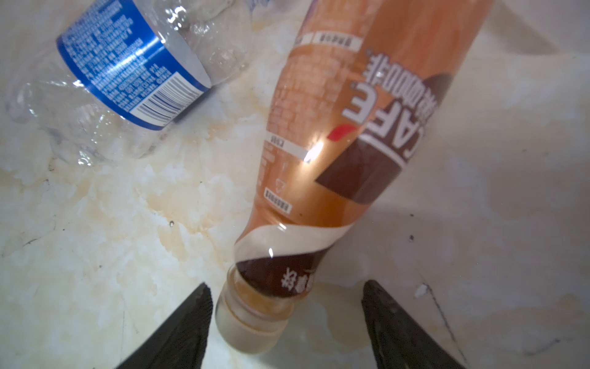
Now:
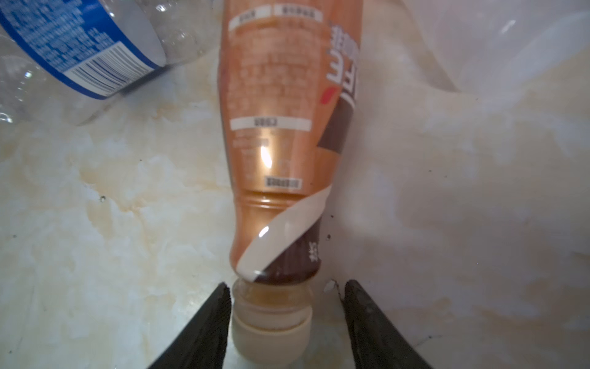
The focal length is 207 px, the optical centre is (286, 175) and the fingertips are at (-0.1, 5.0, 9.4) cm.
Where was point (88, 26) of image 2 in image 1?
[149, 63]
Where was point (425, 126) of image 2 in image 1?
[509, 100]
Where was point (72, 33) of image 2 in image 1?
[136, 73]
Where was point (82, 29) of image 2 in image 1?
[144, 67]
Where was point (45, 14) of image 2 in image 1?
[113, 60]
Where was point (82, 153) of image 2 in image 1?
[147, 182]
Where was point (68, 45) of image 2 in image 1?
[133, 84]
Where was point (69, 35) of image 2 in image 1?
[134, 76]
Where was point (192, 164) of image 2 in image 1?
[251, 179]
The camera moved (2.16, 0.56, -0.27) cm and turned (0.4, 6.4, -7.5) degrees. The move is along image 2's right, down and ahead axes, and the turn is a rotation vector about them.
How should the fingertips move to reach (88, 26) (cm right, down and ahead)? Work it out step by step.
Same point in image 1: (149, 63)
Lens distortion: small
Without the rotation = (149, 63) rotated by (-0.4, -6.4, 7.5) degrees = (131, 36)
Shift in x = 131 - 88 = 43 px
Pixels from centre = 131 - 286 = -155 px
Depth = (focal length * move right - pixels from centre * move ahead) / shift = (207 * 2.16 - (-155) * (-0.27)) / 43 = (447.12 - 41.85) / 43 = 405.27 / 43 = 9.4 cm
Right of the camera: about -9.1 cm
Down from the camera: about -6.4 cm
Offset = (right, down, depth) - fingertips = (-9.1, -6.4, 9.4) - (-0.1, 5.0, 9.4) = (-9.0, -11.4, 0.0) cm
Would the fingertips close on that exact spot? no
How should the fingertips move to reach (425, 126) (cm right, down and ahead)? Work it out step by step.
Same point in image 1: (509, 100)
Lens distortion: small
Without the rotation = (509, 100) rotated by (-0.4, -6.4, 7.5) degrees = (471, 134)
Shift in x = 471 - 425 = 46 px
Pixels from centre = 471 - 286 = 185 px
Depth = (focal length * move right - pixels from centre * move ahead) / shift = (207 * 2.16 - 185 * (-0.27)) / 46 = (447.12 - (-49.95)) / 46 = 497.07 / 46 = 10.8 cm
Right of the camera: about 7.3 cm
Down from the camera: about -2.4 cm
Offset = (right, down, depth) - fingertips = (7.3, -2.4, 10.8) - (-0.1, 5.0, 9.4) = (7.4, -7.4, 1.4) cm
Would the fingertips close on that exact spot? no
